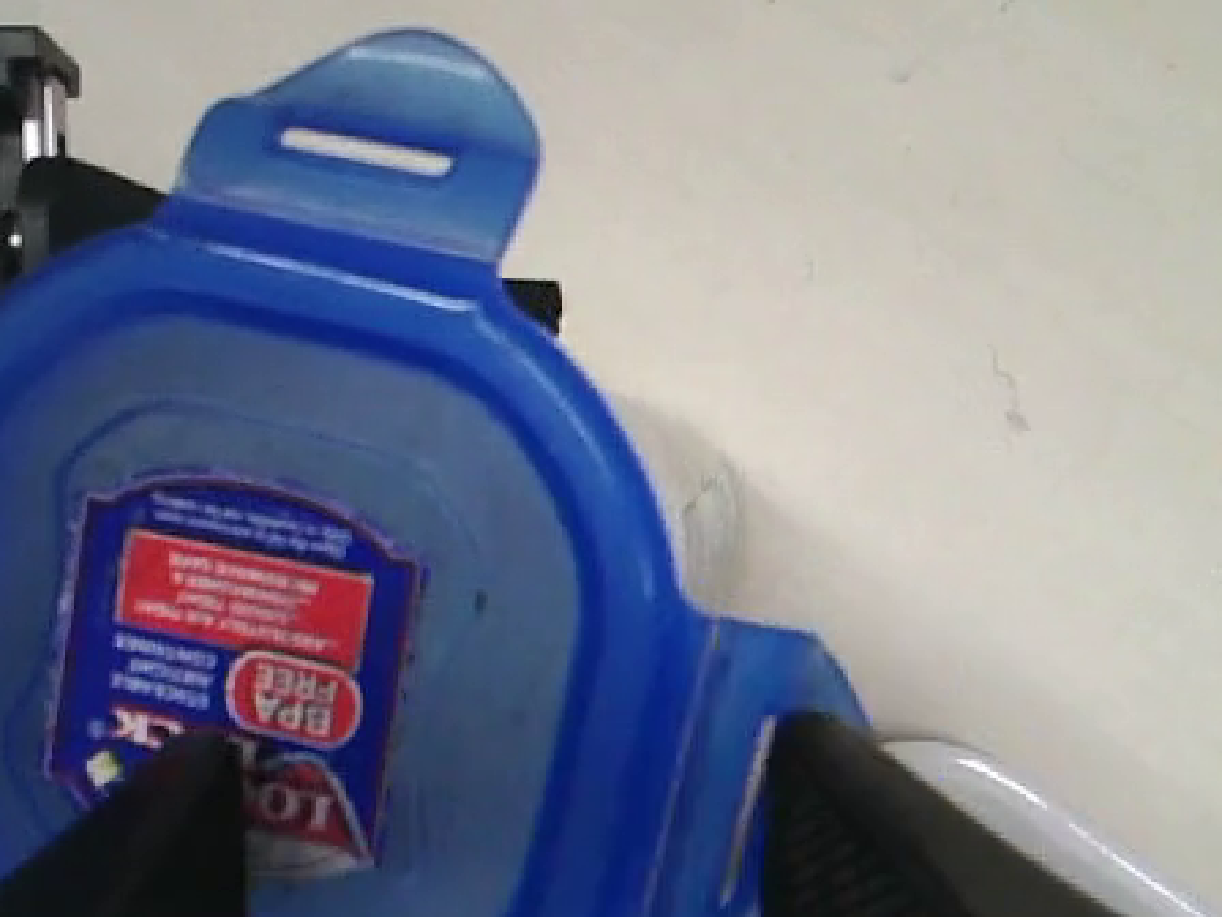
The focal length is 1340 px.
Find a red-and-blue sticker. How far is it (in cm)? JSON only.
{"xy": [244, 609], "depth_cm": 12.1}
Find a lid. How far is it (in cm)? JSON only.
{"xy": [255, 473], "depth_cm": 12.1}
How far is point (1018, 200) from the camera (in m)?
0.276
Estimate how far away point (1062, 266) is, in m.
0.272
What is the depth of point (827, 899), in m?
0.100
